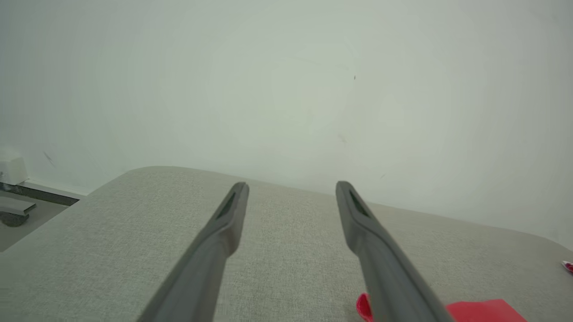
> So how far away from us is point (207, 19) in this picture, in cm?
51.7 cm
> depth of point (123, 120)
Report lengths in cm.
62.0 cm
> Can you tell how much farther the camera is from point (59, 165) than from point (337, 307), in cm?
46.3 cm
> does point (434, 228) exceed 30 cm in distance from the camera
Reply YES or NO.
YES
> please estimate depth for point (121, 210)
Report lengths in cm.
30.6 cm
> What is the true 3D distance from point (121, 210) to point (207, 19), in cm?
47.6 cm
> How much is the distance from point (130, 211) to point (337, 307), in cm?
30.0 cm
